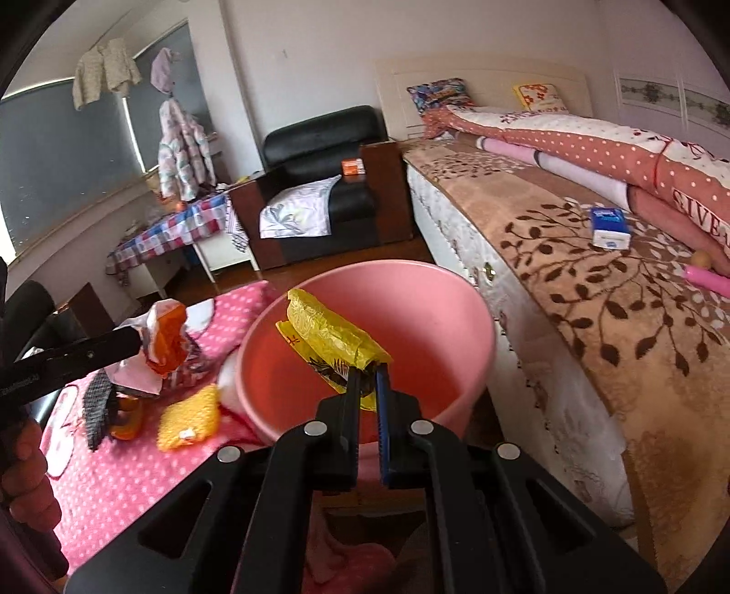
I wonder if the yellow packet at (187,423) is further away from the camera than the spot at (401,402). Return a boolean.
true
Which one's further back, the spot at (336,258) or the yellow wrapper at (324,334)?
spot at (336,258)
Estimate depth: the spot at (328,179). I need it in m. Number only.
1.570
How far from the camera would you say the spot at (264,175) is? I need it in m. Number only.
1.432
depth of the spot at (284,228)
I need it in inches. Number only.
56.0
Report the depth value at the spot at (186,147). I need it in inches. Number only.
56.6
